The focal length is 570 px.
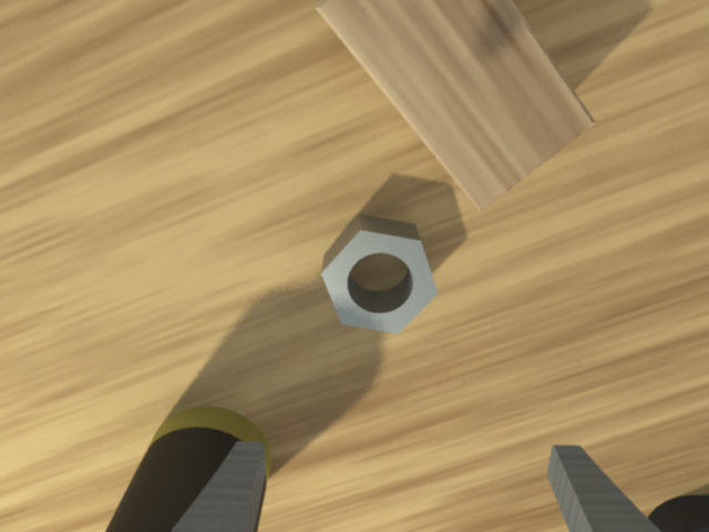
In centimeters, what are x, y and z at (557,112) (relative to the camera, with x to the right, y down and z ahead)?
(6.1, -4.6, 17.3)

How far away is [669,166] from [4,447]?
0.311 metres

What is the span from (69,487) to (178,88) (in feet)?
0.648

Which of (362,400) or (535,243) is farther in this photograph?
(362,400)

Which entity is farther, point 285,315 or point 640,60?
point 285,315

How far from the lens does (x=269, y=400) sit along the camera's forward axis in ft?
0.842

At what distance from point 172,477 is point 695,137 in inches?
9.17

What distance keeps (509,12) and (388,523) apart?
0.768 feet

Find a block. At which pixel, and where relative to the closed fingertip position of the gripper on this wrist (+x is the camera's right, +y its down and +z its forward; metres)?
(465, 84), offset (0.022, -0.093, 0.053)

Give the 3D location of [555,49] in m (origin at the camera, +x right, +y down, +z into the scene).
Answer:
(0.071, -0.076, 0.202)

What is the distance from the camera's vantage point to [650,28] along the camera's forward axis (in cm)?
19.9

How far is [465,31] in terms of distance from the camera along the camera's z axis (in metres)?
0.165

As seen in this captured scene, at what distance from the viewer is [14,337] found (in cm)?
24.5

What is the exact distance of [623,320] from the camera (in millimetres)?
241

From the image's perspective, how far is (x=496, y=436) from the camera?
0.263m

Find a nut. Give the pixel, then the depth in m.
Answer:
[383,303], 0.226 m

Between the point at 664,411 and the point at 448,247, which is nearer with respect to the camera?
the point at 448,247

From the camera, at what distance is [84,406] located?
10.16 inches

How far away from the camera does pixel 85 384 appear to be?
25.4 cm
